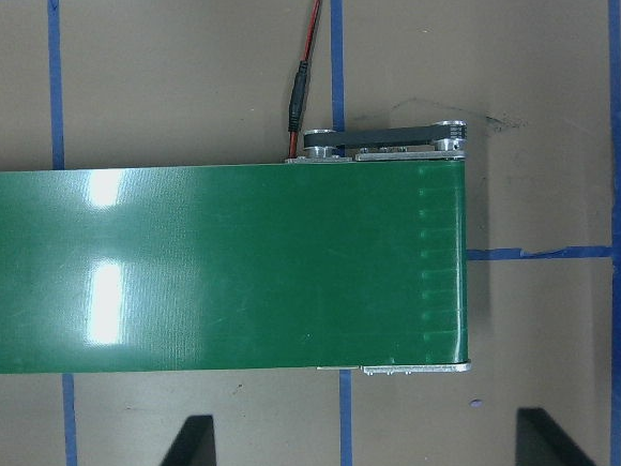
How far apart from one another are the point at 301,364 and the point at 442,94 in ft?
0.820

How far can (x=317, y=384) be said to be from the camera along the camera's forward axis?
1.407 ft

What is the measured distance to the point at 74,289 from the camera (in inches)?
14.49

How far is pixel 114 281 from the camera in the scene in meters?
0.367

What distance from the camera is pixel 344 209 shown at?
14.09 inches

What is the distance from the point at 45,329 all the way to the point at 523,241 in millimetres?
385

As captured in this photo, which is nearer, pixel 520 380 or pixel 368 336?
pixel 368 336

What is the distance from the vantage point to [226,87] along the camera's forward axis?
42.3 cm

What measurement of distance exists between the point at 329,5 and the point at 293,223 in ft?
0.638

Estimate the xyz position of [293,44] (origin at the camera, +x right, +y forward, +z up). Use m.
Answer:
(-0.014, 0.419, 0.159)

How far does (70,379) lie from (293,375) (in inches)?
7.69

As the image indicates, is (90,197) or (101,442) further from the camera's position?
(101,442)

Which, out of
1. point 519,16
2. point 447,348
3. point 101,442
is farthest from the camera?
point 101,442

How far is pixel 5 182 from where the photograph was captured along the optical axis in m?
0.367

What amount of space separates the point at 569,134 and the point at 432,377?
0.239 metres

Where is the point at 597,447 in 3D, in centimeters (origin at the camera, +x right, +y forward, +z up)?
(25.2, 42.2, -18.8)

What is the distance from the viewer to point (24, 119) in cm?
43.1

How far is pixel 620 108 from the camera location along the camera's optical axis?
1.346ft

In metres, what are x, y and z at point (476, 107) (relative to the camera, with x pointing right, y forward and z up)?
(0.141, 0.415, 0.106)

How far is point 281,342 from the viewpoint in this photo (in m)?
0.363

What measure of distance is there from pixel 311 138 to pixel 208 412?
252 mm

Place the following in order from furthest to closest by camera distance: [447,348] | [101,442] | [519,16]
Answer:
[101,442], [519,16], [447,348]

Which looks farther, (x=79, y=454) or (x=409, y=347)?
(x=79, y=454)
